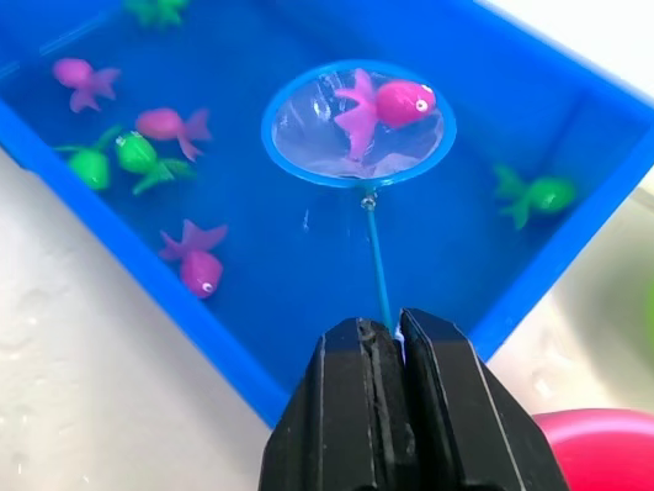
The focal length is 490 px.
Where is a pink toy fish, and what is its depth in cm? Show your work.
Pixel: (386, 101)
Endpoints: (356, 69), (393, 127)
Size in the image = √((393 - 356)² + (127 - 69)²) = 69 px
Physical size ≈ 2.8 cm
Distance = focal length · physical size / size in the image = 490 · 2.8 / 69 = 19.9 cm
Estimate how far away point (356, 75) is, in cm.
19.6
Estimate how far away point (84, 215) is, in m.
0.176
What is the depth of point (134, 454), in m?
0.213
